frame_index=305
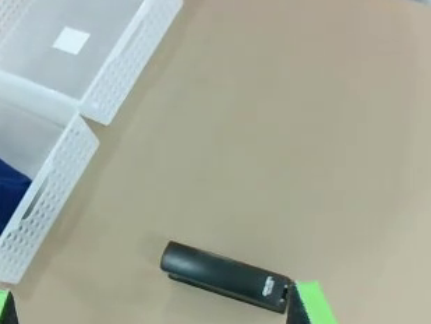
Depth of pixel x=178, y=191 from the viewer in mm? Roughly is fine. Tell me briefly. The picture puts pixel x=178, y=191 at a depth of 526 mm.
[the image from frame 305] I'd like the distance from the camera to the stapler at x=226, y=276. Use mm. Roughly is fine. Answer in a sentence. The distance from the camera to the stapler at x=226, y=276 is 432 mm.
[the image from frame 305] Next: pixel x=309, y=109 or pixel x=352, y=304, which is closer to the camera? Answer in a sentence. Looking at pixel x=309, y=109 and pixel x=352, y=304, the camera sits closer to pixel x=352, y=304.
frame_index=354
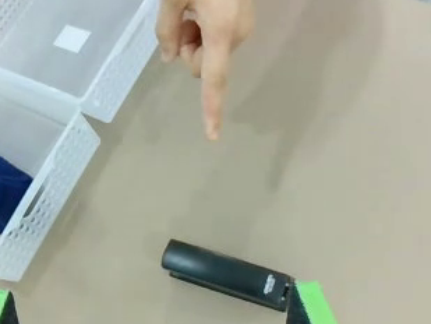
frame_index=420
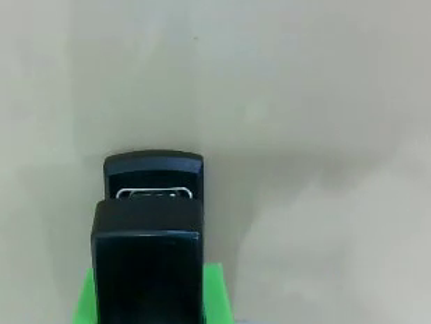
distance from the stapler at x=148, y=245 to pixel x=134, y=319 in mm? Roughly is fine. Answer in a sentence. A straight line from the stapler at x=148, y=245 to pixel x=134, y=319 would be 20 mm long.
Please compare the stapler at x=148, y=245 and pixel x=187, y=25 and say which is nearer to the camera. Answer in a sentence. Of the stapler at x=148, y=245 and pixel x=187, y=25, nearest the camera position is the stapler at x=148, y=245.
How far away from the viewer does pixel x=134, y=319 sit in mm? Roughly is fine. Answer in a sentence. From where the picture was taken, pixel x=134, y=319 is about 115 mm away.
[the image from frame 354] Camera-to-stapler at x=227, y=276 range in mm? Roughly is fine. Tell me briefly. The depth of the stapler at x=227, y=276 is 432 mm.
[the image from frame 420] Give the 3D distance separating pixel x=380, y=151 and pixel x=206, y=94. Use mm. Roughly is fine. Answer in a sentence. Pixel x=206, y=94 lies at a distance from pixel x=380, y=151 of about 62 mm.
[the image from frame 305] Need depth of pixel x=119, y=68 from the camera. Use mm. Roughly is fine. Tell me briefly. The distance from the camera to pixel x=119, y=68 is 550 mm.
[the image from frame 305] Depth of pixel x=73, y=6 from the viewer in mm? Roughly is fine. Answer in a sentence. Seen from the camera, pixel x=73, y=6 lies at a depth of 687 mm.
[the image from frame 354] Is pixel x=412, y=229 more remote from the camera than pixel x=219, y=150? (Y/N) N.
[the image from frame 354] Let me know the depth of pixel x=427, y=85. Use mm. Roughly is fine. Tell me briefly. The scene depth at pixel x=427, y=85 is 494 mm.
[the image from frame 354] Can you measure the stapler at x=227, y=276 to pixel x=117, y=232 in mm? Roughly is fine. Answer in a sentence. The vector from the stapler at x=227, y=276 to pixel x=117, y=232 has a length of 150 mm.
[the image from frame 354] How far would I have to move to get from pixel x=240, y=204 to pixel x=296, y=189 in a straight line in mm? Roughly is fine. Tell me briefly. The Euclidean distance from pixel x=240, y=204 to pixel x=296, y=189 measures 57 mm.
